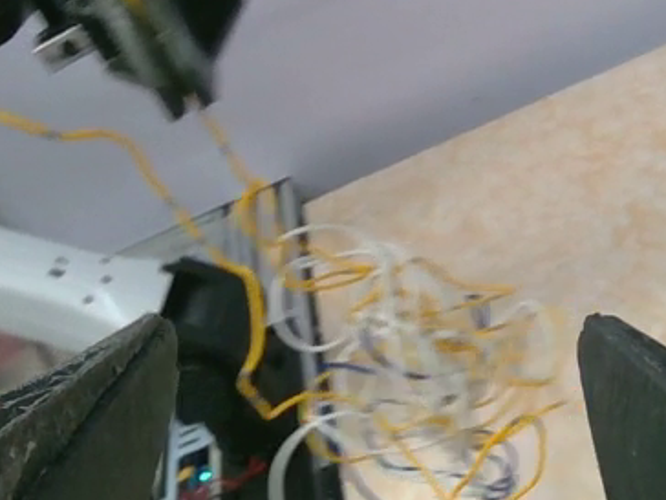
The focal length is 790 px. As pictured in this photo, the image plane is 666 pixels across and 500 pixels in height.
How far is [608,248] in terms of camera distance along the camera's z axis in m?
0.585

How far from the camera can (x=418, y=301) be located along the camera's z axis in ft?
2.091

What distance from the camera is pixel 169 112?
197mm

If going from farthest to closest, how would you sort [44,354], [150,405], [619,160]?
[44,354] → [619,160] → [150,405]

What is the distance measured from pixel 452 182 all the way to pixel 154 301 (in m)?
0.323

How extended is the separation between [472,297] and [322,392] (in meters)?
0.137

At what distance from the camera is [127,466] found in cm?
12.3

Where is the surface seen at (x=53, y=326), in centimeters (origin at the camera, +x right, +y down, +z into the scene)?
(-17.0, 4.7, 50.6)

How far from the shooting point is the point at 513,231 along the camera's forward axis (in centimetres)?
64.2

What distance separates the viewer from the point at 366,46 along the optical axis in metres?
0.753

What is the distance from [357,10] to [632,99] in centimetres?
26.5

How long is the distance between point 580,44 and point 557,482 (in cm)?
46.8

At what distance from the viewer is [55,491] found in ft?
0.319

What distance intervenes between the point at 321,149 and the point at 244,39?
14.1 cm

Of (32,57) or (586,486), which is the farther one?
(32,57)

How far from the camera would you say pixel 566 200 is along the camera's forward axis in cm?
63.9

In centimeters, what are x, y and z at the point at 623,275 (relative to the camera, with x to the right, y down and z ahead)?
(21.2, 1.9, 56.2)

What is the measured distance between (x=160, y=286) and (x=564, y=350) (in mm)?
275

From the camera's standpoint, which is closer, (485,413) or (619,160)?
(485,413)

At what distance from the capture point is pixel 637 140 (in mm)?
653

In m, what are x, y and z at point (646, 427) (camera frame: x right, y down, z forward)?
(0.044, 0.025, 0.108)

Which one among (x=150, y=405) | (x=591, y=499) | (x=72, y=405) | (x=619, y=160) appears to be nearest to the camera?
(x=72, y=405)

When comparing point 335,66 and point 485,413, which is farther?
point 335,66
